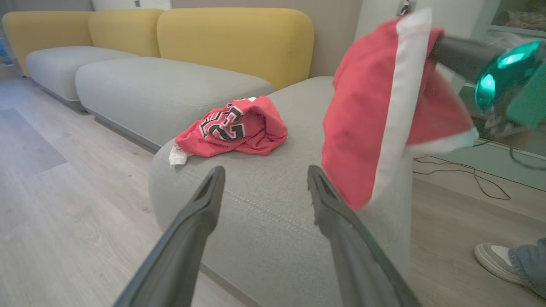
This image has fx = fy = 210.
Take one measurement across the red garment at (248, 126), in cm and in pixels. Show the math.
Real span: about 20.5 cm
Opposite edges: (188, 128), (285, 125)
Span in the image = sqrt((285 - 188)^2 + (128 - 125)^2) = 97 px
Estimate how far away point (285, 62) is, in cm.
109.4
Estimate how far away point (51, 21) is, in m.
1.801
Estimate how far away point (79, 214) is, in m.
0.705
